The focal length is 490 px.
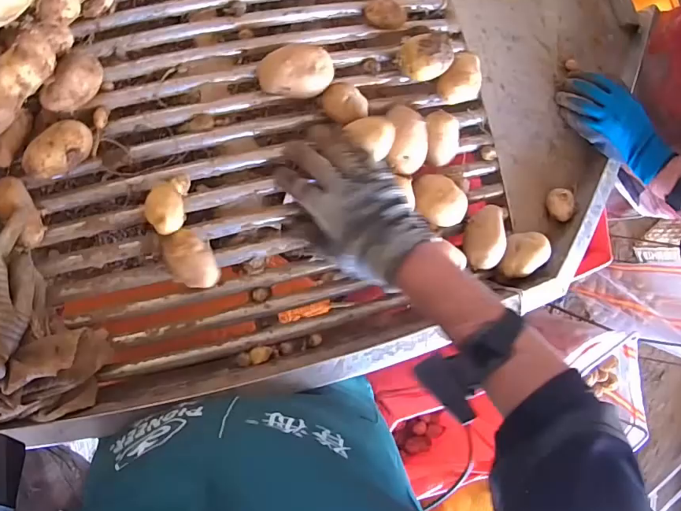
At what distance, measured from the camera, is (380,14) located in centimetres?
49.8

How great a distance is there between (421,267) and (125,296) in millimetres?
288

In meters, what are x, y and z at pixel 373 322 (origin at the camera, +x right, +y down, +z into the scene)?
(0.036, 0.073, 0.523)

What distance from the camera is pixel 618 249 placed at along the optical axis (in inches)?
61.05

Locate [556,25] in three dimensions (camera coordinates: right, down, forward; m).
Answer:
(0.336, -0.333, 0.617)

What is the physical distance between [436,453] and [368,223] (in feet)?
2.32

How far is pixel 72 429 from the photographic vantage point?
15.06 inches

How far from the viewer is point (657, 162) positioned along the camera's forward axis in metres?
0.54

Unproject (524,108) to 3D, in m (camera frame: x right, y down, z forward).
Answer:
(0.247, -0.188, 0.586)

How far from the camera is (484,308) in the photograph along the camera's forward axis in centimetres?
40.3

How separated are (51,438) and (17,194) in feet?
0.79

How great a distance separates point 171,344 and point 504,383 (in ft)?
1.05

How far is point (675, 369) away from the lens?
1567 millimetres

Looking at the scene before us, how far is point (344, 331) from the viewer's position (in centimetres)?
51.7

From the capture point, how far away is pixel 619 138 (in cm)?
55.1

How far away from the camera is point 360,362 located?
0.47 metres
